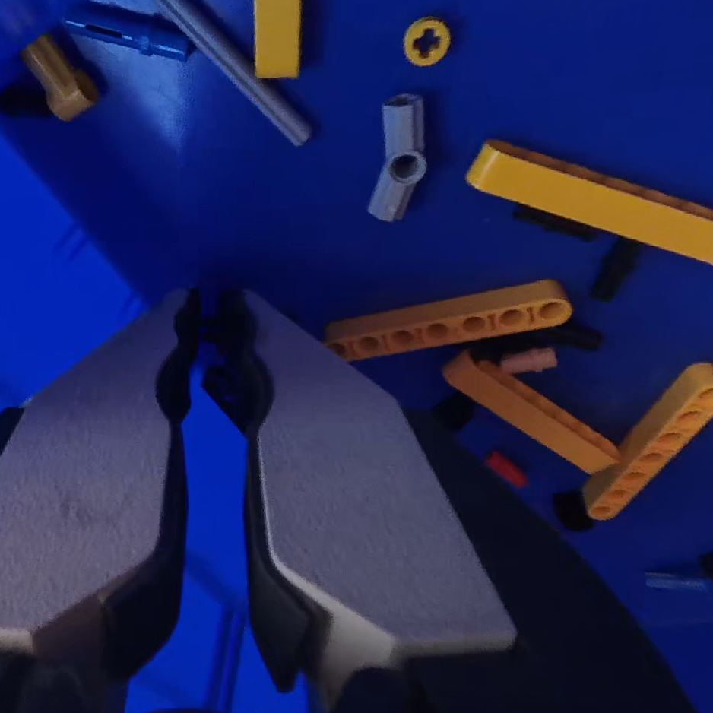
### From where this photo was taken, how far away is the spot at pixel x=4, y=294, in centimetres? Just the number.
11.2

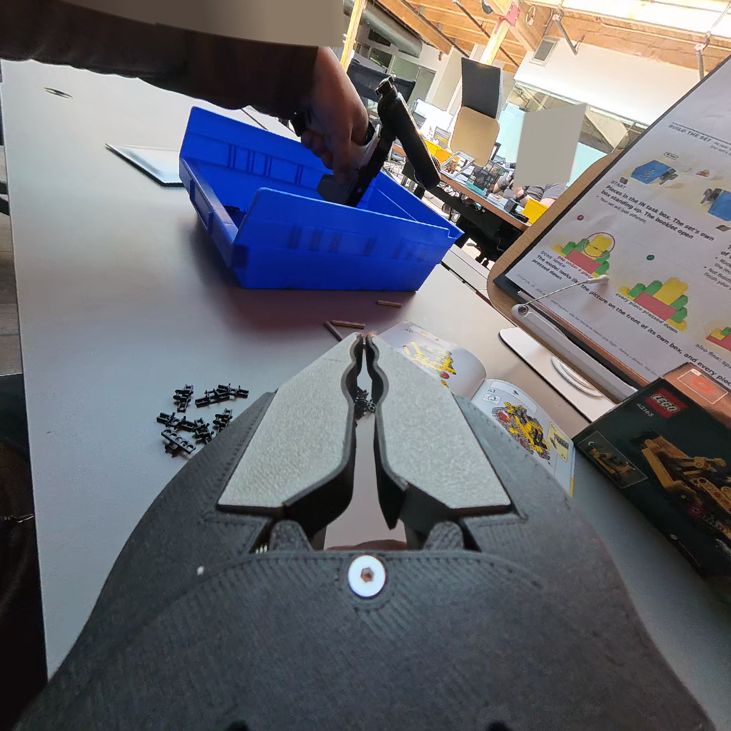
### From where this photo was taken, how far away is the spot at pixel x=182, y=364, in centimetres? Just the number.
22.1

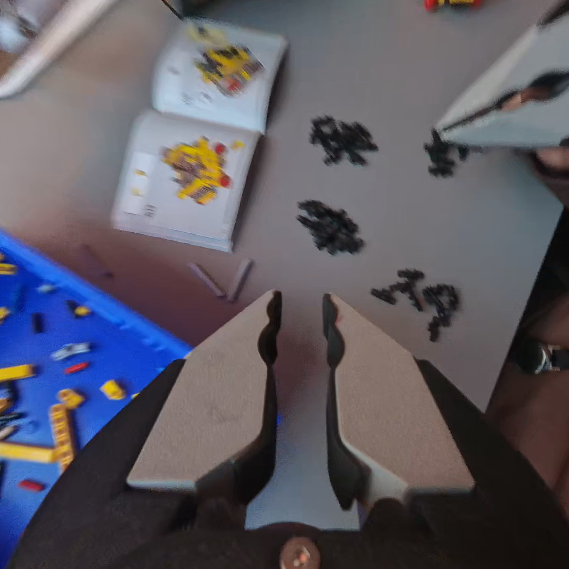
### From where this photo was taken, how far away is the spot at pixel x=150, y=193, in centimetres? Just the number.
30.1

